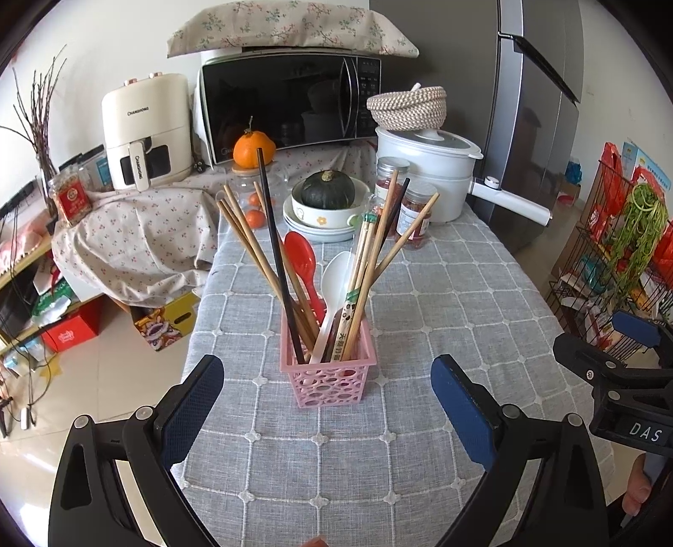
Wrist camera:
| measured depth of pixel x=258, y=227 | 51.6 centimetres |
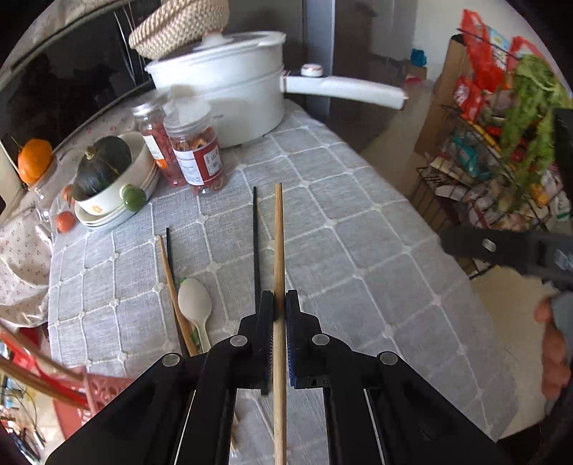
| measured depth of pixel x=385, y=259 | 23.1 centimetres |
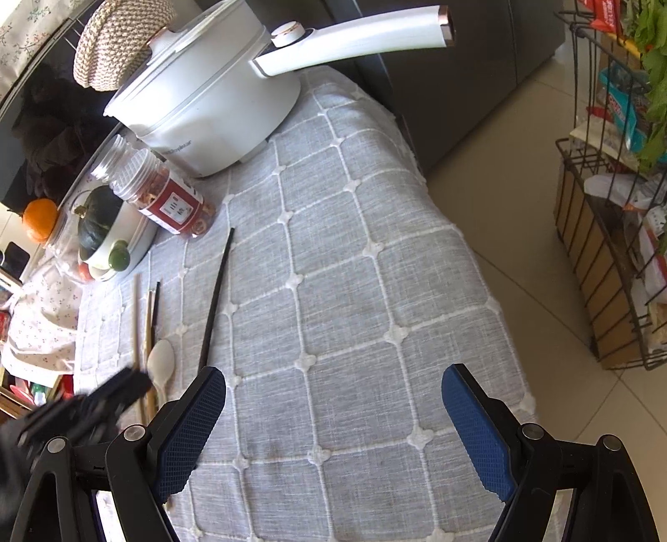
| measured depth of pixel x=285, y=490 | 18.7 centimetres |
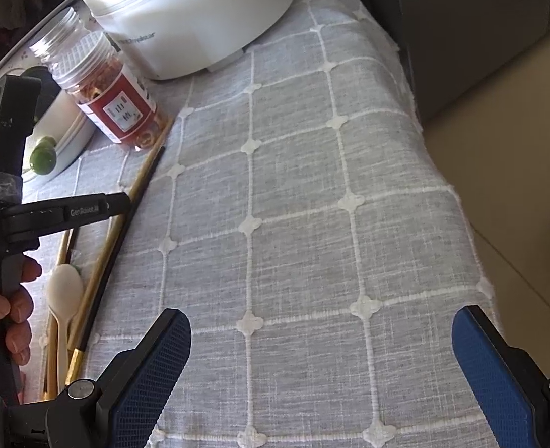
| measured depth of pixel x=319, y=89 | 29.6 centimetres |
